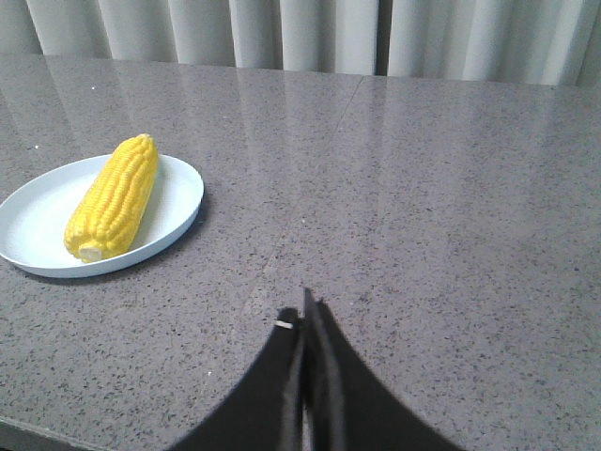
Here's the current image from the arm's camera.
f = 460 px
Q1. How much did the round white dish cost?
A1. The photo doesn't show what the dish cost, so I can't tell.

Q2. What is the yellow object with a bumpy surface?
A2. It looks like an ear of corn, possibly a toy one.

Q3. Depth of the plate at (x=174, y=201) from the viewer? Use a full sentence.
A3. From the viewpoint of this photo, the plate at (x=174, y=201) is 45.1 cm away.

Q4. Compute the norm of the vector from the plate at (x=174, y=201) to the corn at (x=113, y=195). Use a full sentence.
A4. The estimated distance from the corn at (x=113, y=195) to the plate at (x=174, y=201) is 6.9 cm.

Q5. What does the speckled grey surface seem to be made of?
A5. It seems to be made of stone, such as granite, or a stone-look laminate.

